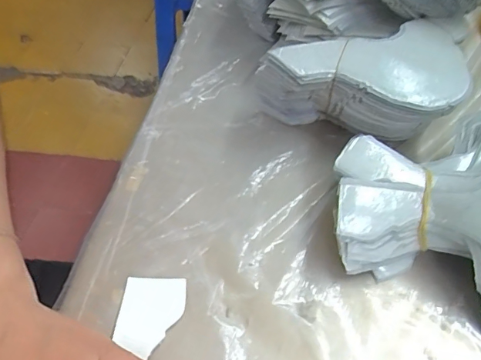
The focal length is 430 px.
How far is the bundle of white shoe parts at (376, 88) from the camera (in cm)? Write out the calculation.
Endpoints: (262, 104), (467, 66)
Actual span ≈ 16.5 cm
Span in the image = √((467 - 262)² + (104 - 66)²) = 208 px
Depth = focal length × actual span / span in the image = 430 × 16.5 / 208 = 34.1 cm
